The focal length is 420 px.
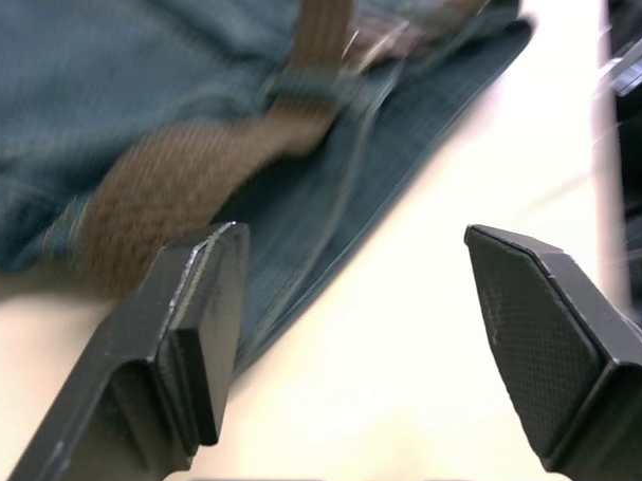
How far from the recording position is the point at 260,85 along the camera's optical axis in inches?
7.87

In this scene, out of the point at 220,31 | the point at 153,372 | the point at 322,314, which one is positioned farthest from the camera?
the point at 220,31

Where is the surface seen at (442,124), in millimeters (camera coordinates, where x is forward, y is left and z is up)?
(229, -67, 65)

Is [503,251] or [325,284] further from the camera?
[325,284]

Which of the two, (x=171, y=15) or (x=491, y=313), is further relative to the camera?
(x=171, y=15)

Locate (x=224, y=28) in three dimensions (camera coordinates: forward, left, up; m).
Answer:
(0.211, 0.050, 0.109)

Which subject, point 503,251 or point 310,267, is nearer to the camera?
point 503,251

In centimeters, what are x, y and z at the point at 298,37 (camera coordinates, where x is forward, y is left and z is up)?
(19.1, 1.0, 9.4)

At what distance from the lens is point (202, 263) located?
6.7 centimetres

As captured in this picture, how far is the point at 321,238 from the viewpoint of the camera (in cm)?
16.1

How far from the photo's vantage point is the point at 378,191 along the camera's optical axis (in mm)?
191

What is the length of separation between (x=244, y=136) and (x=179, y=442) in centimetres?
7.7

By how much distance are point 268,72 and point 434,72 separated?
0.103m

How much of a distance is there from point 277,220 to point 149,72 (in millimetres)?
96

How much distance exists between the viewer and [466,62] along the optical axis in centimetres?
25.9

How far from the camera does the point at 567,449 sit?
0.063m

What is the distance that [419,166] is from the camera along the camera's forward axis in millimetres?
212

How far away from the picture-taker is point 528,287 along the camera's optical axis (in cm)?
7.0

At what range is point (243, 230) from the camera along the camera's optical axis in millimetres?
87

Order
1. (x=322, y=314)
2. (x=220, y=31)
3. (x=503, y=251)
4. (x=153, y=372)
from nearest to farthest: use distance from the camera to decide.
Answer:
1. (x=153, y=372)
2. (x=503, y=251)
3. (x=322, y=314)
4. (x=220, y=31)

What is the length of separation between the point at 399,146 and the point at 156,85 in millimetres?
118

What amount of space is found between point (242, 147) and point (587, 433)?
99 millimetres

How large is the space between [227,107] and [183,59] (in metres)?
0.038
